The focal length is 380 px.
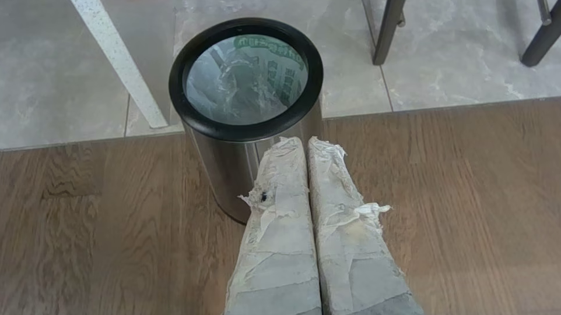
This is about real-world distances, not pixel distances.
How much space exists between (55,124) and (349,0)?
81.9 cm

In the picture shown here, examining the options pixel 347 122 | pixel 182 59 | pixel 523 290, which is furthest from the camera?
pixel 347 122

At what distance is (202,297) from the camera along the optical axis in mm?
682

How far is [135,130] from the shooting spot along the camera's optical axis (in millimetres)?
862

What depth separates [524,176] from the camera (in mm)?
786

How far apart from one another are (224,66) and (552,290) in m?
0.695

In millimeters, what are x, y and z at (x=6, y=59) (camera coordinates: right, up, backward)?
(-726, 259, -987)

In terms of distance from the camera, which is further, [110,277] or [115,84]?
[115,84]

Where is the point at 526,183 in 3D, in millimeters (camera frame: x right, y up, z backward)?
(506, -53, -779)

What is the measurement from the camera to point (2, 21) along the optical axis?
3.476 ft

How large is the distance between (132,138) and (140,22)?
25.8cm

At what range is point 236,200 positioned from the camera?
25.26 inches

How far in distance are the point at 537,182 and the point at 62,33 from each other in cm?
122.0

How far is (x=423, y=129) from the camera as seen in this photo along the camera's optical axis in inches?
33.38

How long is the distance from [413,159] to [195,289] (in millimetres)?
519

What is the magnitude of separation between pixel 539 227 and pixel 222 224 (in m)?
0.620

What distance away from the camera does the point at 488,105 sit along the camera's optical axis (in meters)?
0.879

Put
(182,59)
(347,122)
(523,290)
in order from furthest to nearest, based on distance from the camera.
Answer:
(347,122)
(523,290)
(182,59)

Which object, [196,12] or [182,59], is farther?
[196,12]

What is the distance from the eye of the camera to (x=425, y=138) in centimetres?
83.6

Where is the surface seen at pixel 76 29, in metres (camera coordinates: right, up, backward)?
(-0.561, 0.352, -1.033)

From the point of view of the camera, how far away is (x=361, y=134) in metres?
0.844

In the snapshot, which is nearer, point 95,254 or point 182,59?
point 182,59
